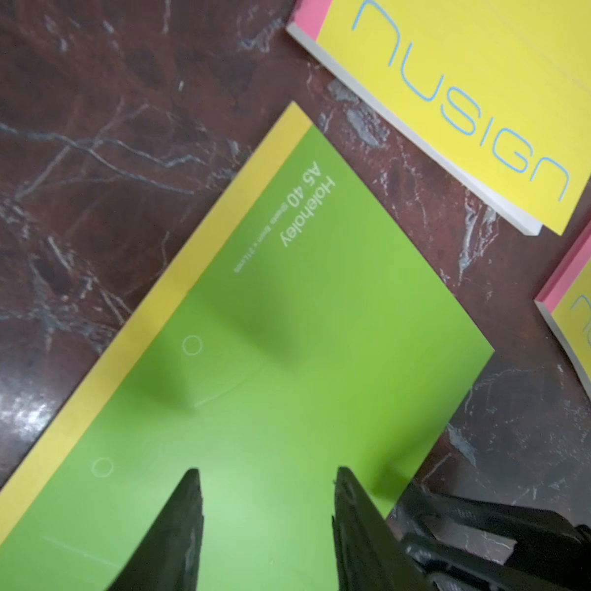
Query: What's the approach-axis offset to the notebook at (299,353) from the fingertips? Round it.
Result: ~5 centimetres.
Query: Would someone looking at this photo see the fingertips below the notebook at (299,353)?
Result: Yes.
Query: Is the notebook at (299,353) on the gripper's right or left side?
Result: Right.
